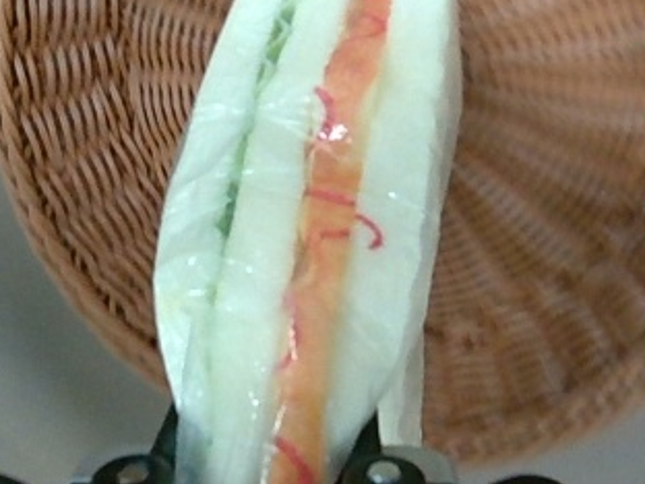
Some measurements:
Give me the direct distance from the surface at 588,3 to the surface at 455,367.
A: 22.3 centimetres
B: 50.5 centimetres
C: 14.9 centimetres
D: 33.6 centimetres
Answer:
C
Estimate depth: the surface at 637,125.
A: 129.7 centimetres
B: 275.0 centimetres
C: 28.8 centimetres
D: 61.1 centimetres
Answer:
C
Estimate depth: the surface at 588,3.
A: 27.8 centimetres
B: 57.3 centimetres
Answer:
A
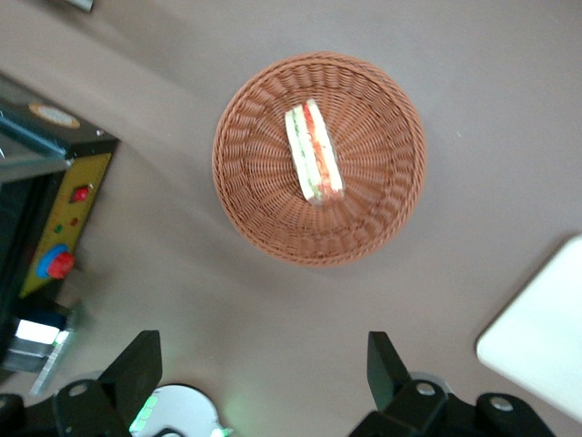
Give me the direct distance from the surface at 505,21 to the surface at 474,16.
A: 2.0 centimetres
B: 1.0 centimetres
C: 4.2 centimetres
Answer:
C
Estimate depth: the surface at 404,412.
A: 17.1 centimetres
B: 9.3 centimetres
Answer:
B
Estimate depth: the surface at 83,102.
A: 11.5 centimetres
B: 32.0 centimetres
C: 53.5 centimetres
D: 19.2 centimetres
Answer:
C
